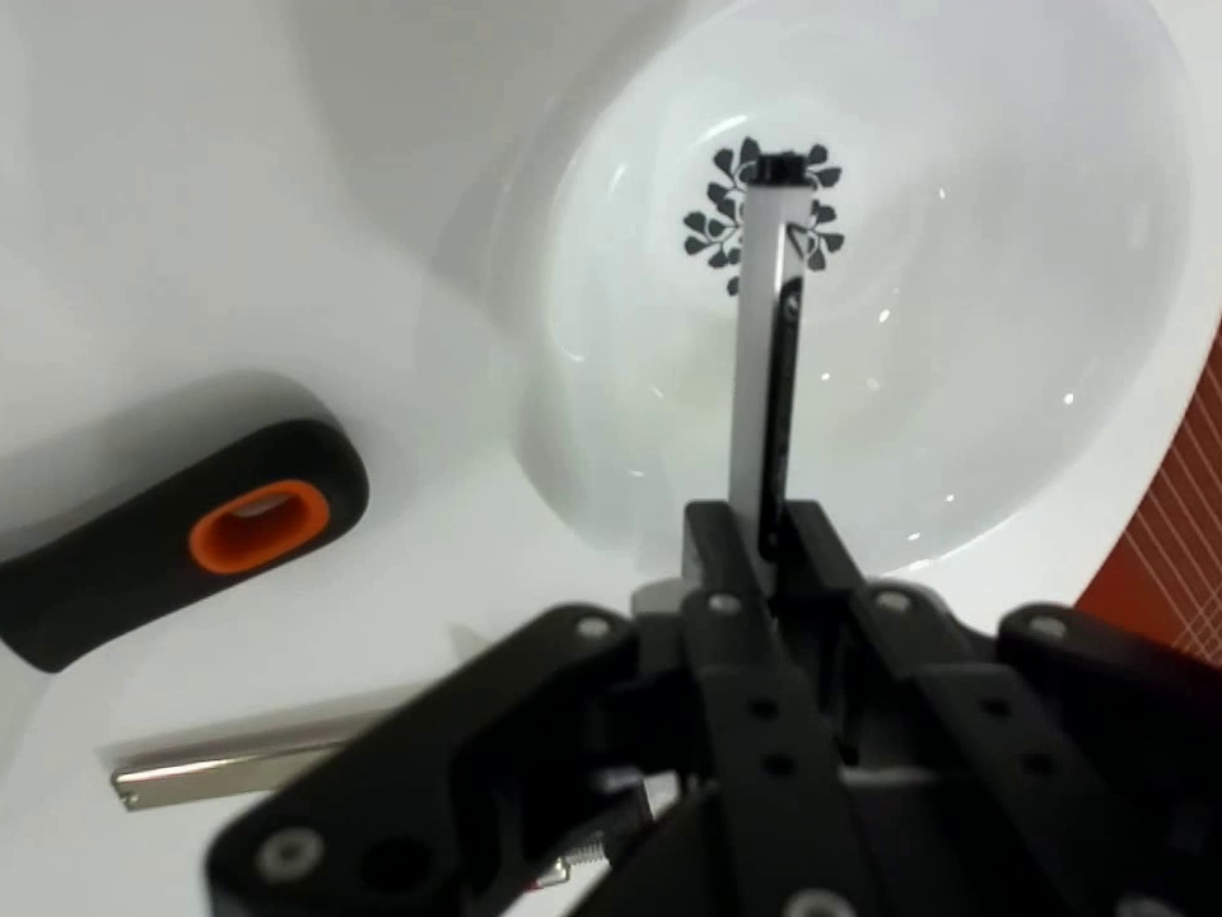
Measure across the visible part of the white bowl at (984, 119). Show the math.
Actual size ≈ 19.9 cm
Edges: (497, 285), (1174, 285)
Size in pixels = 1174 − 497 = 677 px
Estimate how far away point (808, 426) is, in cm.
27.9
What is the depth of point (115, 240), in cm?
23.2
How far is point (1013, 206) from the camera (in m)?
0.25
